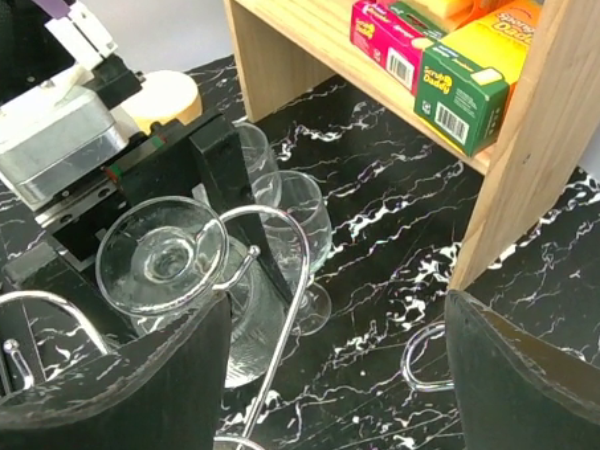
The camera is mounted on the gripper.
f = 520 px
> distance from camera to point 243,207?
11.3 inches from the camera.
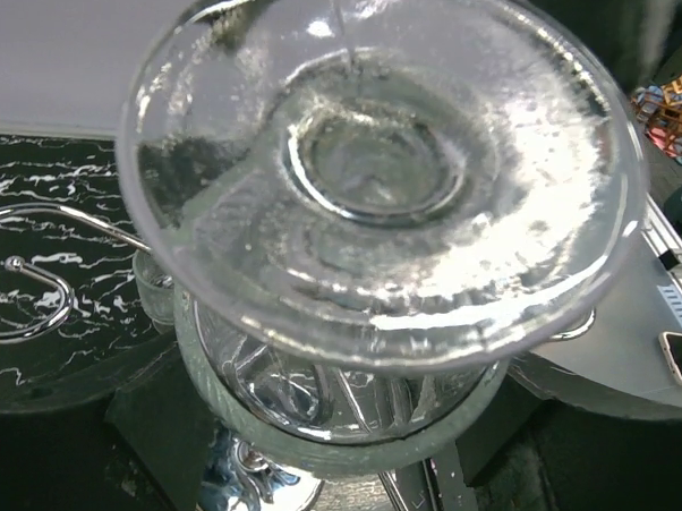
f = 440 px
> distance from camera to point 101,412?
2.7 inches from the camera.
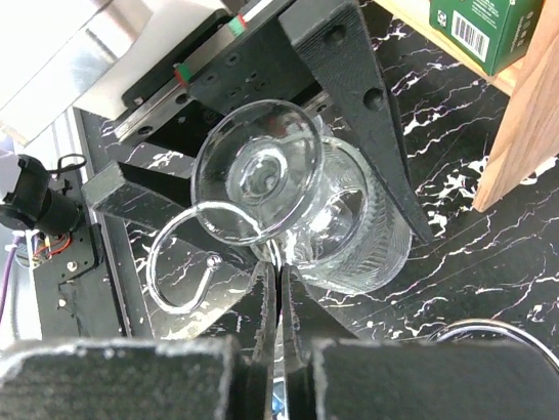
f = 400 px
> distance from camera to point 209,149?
6.2 inches from the camera.
